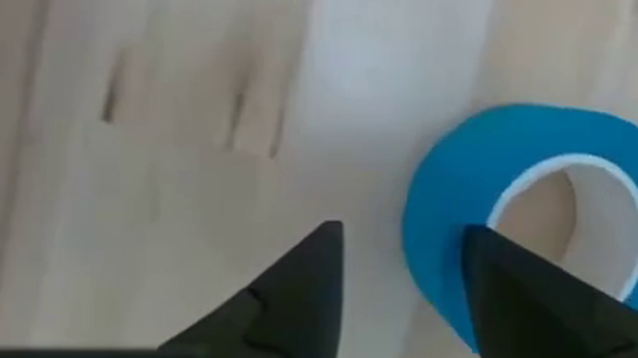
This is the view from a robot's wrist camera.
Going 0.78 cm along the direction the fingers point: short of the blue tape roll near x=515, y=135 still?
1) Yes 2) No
1

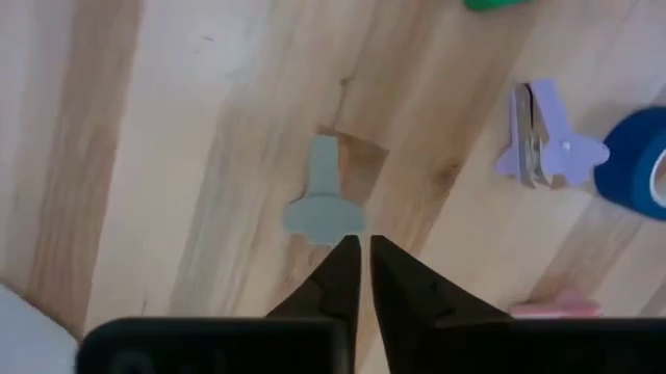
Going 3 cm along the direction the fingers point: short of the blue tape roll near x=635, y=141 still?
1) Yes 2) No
1

